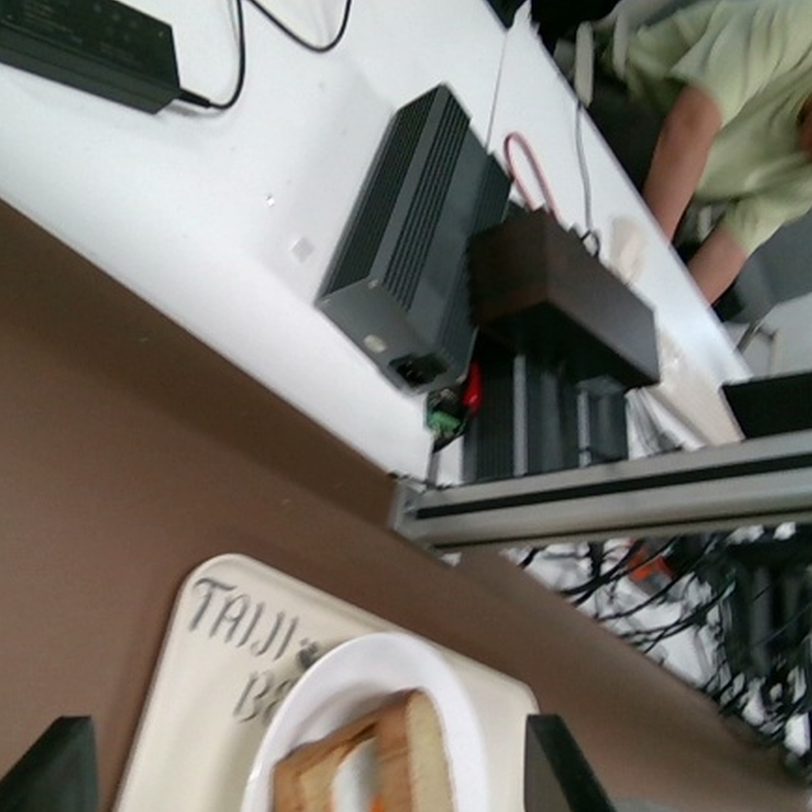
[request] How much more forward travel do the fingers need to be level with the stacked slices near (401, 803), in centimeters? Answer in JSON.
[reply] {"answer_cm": 22.3}
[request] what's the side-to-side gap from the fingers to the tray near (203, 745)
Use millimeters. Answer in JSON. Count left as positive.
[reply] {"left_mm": 74}
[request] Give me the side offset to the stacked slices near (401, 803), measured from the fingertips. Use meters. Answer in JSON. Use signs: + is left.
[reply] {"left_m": -0.034}
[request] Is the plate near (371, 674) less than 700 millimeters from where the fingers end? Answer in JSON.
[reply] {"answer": true}
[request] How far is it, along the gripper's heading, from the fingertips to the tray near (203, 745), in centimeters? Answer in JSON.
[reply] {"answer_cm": 21.8}
